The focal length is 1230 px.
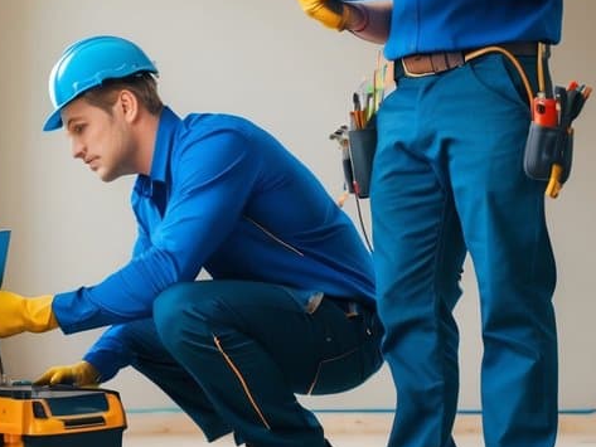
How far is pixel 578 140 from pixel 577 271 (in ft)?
1.60

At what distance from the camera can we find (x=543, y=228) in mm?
2393

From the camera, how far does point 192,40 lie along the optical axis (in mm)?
4525

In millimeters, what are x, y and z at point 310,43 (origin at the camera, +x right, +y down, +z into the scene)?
(44, -669, 4596)

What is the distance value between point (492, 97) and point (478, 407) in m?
2.51

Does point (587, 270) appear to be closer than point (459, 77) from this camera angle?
No

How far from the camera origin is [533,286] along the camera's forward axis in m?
2.37

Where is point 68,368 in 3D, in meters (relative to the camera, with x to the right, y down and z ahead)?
(-0.50, 0.32, 2.69)

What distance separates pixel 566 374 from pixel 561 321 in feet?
0.64

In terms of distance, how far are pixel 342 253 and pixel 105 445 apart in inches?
30.1

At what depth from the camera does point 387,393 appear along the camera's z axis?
4.62 meters

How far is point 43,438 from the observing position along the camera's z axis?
2.28 m

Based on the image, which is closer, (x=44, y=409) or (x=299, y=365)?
(x=44, y=409)

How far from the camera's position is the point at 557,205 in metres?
4.77

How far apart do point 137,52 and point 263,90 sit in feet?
6.08

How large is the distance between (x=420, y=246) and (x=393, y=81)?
1.10ft

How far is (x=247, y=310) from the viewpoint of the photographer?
2641 millimetres

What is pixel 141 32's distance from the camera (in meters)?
4.51

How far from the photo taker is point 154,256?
259 centimetres

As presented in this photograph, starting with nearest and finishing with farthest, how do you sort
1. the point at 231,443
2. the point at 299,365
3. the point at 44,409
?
the point at 44,409
the point at 299,365
the point at 231,443

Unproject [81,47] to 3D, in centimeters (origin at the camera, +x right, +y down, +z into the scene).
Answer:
(-48, -39, 268)

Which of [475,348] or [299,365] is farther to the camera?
[475,348]

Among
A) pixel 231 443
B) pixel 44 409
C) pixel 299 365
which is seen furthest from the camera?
pixel 231 443
